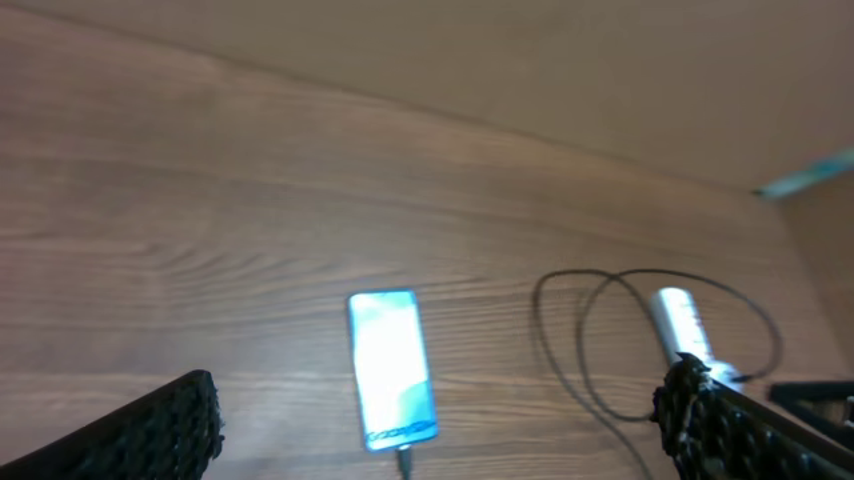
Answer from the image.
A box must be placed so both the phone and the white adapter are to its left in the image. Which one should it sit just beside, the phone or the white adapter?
the white adapter
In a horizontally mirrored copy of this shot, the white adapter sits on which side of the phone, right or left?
left
